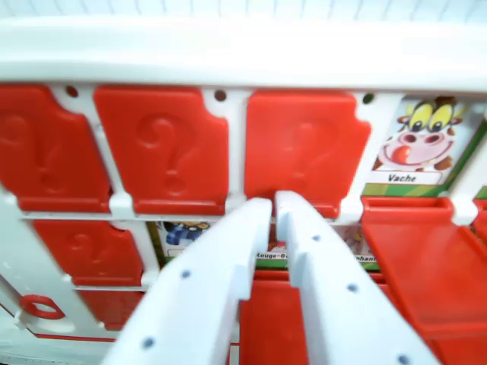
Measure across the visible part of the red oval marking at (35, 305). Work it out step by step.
Real span ~ 1.7 cm
Opposite edges: (20, 302), (62, 311)
Span in pixels = sqrt((62 - 20)**2 + (311 - 302)**2) = 43 px
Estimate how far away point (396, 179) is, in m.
0.075
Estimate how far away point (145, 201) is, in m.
0.071
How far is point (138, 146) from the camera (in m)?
0.061
